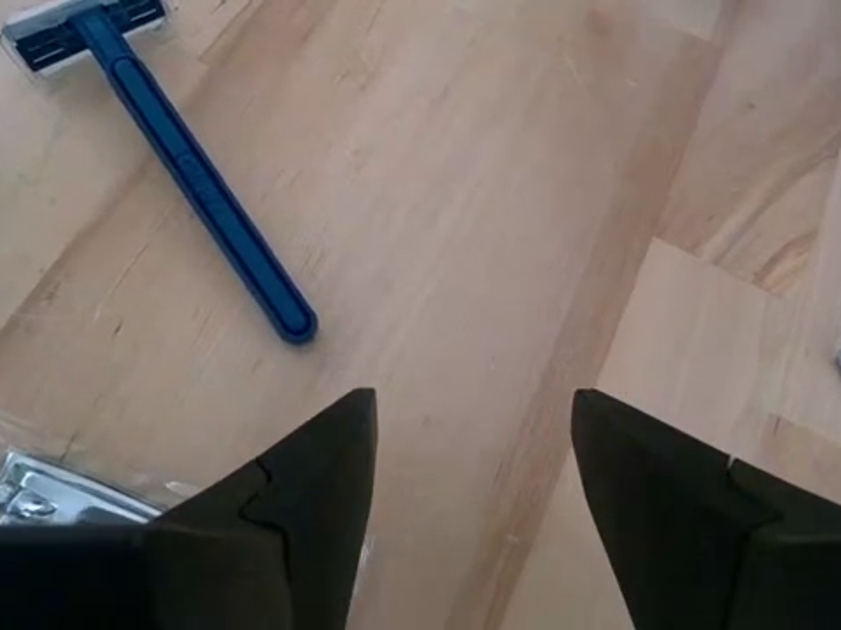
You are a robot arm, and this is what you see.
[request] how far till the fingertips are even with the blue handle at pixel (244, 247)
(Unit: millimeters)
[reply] About 41 mm, forward only.
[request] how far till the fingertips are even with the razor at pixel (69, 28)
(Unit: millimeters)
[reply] About 71 mm, forward only.
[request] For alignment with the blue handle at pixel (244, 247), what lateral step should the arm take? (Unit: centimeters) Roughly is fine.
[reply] My estimate is 6 cm left.
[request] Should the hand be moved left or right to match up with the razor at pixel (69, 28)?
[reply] Left for the razor at pixel (69, 28).
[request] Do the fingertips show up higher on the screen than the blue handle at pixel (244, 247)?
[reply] No.
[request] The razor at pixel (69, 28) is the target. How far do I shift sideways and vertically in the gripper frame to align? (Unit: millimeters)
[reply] The gripper should go 106 mm left and 77 mm up.
